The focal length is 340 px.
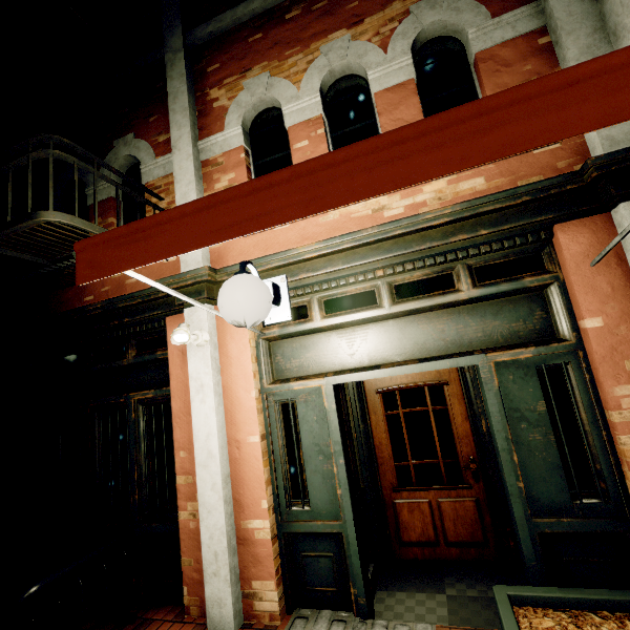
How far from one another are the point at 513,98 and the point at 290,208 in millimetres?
868

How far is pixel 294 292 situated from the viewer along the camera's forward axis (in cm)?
354

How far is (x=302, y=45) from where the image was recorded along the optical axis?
382 cm

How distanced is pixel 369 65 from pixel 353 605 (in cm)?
525

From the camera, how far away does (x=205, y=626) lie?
324 centimetres

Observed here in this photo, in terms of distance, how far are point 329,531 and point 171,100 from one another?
5.21 m

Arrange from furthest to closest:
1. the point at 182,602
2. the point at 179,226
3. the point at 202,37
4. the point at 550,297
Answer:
the point at 202,37 > the point at 182,602 > the point at 550,297 > the point at 179,226

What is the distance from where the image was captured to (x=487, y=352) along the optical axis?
9.80ft

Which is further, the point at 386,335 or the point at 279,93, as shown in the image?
the point at 279,93

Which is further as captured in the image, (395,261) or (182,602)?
(182,602)

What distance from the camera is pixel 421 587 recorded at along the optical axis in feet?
12.0

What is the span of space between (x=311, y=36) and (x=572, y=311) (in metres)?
3.96

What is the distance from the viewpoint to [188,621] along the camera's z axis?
11.0ft

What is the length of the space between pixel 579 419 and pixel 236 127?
4471mm

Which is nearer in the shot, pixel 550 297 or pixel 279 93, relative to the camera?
pixel 550 297

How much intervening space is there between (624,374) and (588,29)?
2.80m

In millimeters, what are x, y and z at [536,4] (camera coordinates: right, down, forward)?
(2003, -2816, 3033)

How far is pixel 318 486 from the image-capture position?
333 cm

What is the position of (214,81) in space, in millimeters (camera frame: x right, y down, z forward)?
(-1267, -2950, 4170)

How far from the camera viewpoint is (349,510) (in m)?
3.14

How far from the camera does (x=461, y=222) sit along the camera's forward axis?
2.99 metres

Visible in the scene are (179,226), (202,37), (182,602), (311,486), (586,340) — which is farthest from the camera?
(202,37)

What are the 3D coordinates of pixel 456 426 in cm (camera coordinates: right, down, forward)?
(165, 131, 399)
